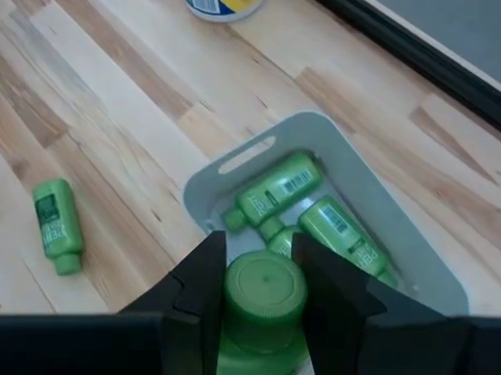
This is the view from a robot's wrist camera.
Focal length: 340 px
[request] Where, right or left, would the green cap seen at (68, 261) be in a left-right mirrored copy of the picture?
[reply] right
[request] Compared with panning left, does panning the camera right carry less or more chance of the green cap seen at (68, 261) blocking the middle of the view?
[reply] less
